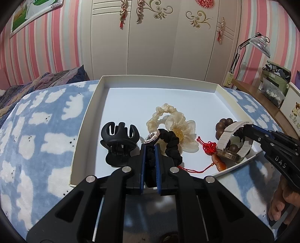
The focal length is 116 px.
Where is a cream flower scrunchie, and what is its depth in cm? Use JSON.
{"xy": [174, 123], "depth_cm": 16.0}
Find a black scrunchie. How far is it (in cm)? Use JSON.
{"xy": [171, 142], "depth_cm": 14.3}
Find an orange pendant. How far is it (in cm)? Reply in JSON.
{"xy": [217, 160], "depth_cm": 14.8}
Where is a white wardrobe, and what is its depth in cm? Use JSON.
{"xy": [150, 37], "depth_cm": 74.9}
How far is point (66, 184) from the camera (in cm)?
10.2
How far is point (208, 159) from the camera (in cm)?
15.5
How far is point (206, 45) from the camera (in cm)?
82.2
